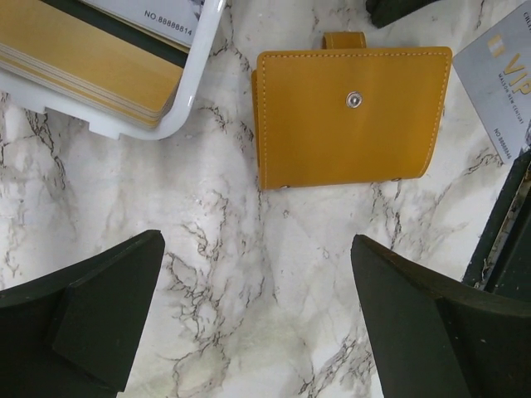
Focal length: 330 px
Turning the picture 90 degrees clockwise into portrait, which half would hold the silver VIP card at (493, 66), the bottom or top?
Options: bottom | top
-> bottom
For a person standing where the camera is and facing the same way, which hand, left or right, is farther from the white basket at (28, 94)?
Options: right | left
-> right
With pixel x increasing to the right, is the image centre's x minus the white basket at (28, 94)'s x-coordinate negative or positive?
Options: negative | positive
-> positive
Taking x to grow rightward, would the offset dx = x_object - x_centre for the silver VIP card at (493, 66) be positive or negative?
Options: negative | positive
-> positive
Looking at this photo directly, which side of the picture is the card holder at (347, 112) on, left or right?
Options: right | left
-> right
